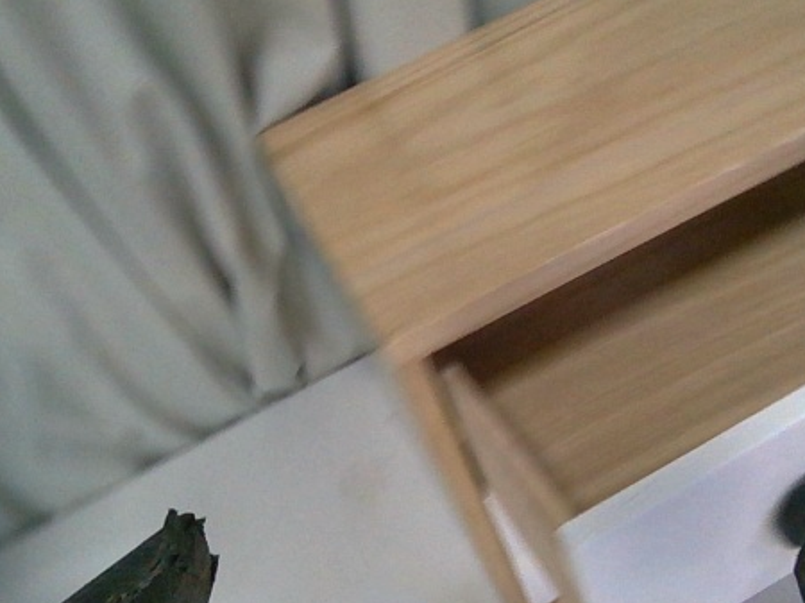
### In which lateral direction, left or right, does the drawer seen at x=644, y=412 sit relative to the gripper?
right

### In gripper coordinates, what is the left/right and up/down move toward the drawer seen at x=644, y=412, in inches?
3.2 right, then 3.3 down

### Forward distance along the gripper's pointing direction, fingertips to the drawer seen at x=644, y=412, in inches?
7.1

